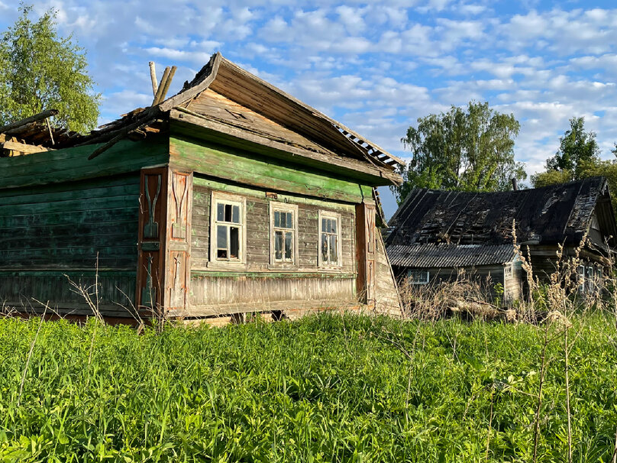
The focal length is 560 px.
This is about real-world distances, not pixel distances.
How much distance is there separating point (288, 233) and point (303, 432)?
308 inches

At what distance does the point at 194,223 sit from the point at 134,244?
3.16 feet

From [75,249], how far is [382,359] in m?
6.37

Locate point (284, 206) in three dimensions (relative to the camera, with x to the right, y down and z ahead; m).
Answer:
(-0.45, -0.49, 10.81)

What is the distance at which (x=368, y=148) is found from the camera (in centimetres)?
1202

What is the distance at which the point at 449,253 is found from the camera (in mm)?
21262

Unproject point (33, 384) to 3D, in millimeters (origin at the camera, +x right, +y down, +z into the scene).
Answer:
(-1844, 1028, 3914)

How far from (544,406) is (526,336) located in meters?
3.26

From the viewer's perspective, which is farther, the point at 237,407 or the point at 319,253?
the point at 319,253

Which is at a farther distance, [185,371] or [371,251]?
[371,251]

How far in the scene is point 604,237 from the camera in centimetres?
2466

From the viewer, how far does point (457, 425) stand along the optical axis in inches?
132

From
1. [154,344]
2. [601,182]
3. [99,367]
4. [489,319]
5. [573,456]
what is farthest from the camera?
[601,182]

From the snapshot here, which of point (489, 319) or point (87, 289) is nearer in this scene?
point (87, 289)

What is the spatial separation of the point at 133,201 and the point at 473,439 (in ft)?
23.3

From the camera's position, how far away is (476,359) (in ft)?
15.1

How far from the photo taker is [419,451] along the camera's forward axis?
308 cm

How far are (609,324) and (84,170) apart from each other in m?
8.23

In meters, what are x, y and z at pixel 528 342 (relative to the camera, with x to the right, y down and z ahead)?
(2.63, 1.33, 6.57)

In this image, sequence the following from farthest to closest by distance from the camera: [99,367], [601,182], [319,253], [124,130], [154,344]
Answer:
[601,182] → [319,253] → [124,130] → [154,344] → [99,367]

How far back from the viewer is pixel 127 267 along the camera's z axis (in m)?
8.92

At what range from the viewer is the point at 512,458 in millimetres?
3150

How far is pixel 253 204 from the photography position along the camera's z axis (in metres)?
10.2
